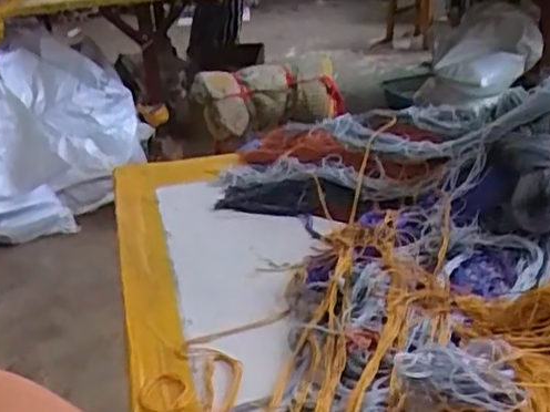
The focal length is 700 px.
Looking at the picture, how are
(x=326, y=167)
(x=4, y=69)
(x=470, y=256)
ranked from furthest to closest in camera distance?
(x=4, y=69), (x=326, y=167), (x=470, y=256)

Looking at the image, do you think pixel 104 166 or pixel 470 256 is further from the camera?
pixel 104 166

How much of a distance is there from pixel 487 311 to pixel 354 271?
0.111 metres

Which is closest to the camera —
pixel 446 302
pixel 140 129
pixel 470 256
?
pixel 446 302

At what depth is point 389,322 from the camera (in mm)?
534

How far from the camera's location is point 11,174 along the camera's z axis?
2121 millimetres

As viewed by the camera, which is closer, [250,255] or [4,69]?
[250,255]

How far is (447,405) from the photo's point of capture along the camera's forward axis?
1.345ft

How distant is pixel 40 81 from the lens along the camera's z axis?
7.781 feet

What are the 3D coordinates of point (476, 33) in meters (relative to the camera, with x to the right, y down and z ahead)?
(0.709, -0.608, 2.511)

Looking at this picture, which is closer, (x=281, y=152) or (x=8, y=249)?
(x=281, y=152)

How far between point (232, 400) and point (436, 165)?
1.102 feet

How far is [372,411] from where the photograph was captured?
0.453 metres

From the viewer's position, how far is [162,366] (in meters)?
0.540

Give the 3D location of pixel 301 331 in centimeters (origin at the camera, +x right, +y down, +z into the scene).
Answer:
(2.0, 9.7, 54.2)

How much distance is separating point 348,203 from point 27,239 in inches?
66.22

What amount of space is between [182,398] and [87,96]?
2.020 meters

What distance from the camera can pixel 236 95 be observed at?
6.205 ft

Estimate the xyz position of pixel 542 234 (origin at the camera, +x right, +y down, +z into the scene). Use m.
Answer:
(0.232, 0.025, 0.620)

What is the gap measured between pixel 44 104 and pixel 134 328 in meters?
1.951

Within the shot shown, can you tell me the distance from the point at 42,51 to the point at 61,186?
0.506 metres

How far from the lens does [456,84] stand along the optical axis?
2463 millimetres

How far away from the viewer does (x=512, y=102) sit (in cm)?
67.8
